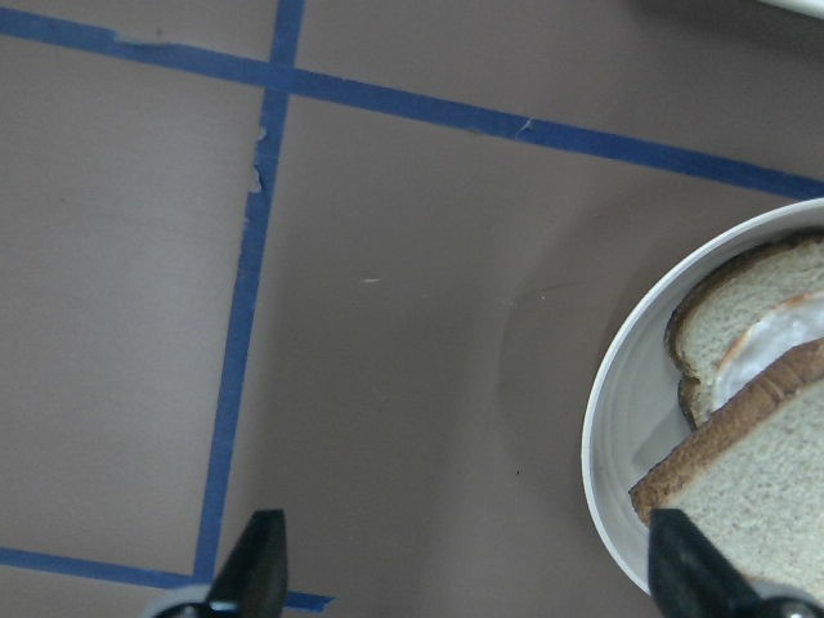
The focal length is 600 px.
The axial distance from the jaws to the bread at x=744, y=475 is 8.0 cm.
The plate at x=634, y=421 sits 13.7 cm from the gripper's fingertips.
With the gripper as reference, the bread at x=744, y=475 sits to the right.
